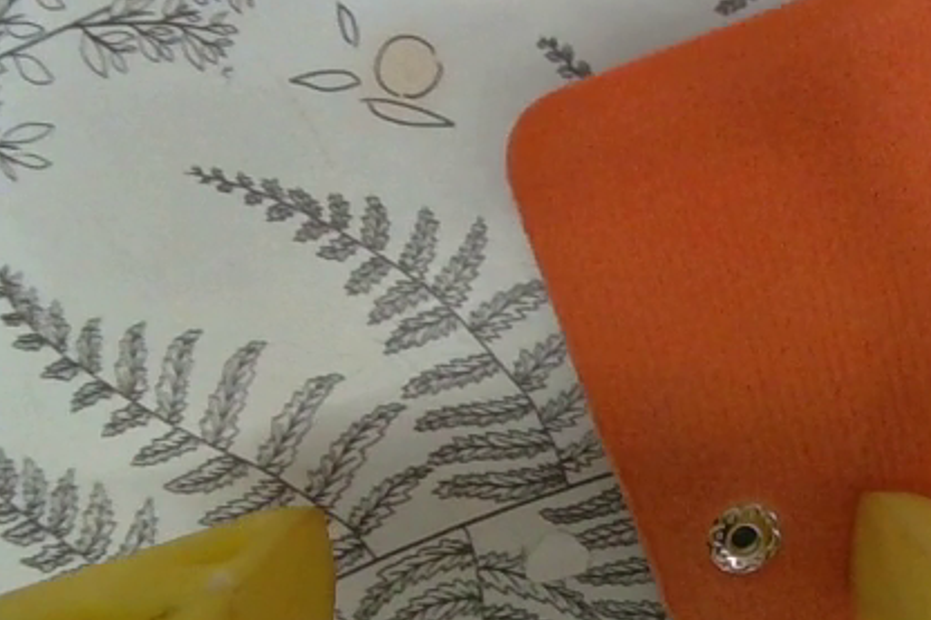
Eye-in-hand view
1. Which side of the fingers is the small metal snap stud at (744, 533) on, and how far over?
right by 1.6 centimeters
